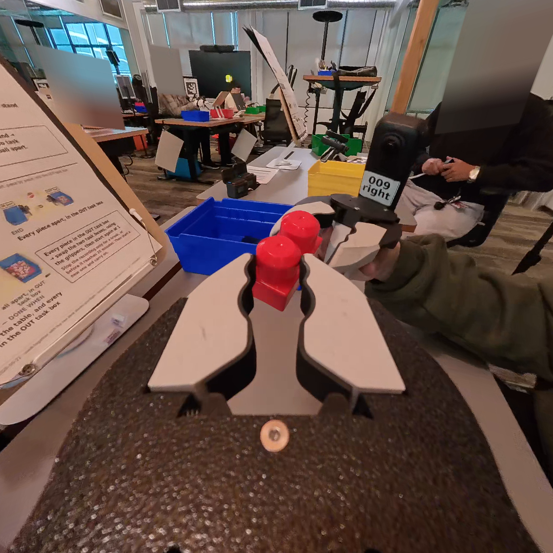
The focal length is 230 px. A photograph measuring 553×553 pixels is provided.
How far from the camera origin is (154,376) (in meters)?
0.064

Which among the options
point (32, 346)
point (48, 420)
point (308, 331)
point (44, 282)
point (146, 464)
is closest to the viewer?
point (146, 464)

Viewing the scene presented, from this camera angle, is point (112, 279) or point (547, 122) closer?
point (112, 279)

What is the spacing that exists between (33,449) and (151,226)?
1.038ft

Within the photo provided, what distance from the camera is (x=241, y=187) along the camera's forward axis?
2.759 ft

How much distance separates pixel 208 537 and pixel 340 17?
466.3 centimetres

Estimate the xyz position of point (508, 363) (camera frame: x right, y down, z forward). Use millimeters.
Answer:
(322, 121, 322)

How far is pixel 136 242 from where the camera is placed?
1.182 ft

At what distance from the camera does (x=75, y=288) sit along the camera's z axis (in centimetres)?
27.3

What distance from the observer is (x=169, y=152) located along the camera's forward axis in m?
3.066

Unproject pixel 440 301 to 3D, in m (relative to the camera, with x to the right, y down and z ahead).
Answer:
(0.221, 0.034, 0.313)

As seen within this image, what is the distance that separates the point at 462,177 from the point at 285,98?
2.778ft

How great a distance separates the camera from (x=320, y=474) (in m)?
0.044

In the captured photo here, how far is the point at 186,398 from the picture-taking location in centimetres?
6.0

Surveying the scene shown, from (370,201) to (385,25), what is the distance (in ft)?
23.103

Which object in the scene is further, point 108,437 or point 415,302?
point 415,302

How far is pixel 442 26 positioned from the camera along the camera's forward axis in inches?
160.73

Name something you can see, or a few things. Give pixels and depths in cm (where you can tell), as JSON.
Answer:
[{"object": "grey table", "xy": [467, 398]}, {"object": "red two-stud block", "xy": [279, 266], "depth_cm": 12.9}, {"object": "blue bin", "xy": [221, 236]}, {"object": "stand", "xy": [60, 239], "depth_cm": 27.6}]
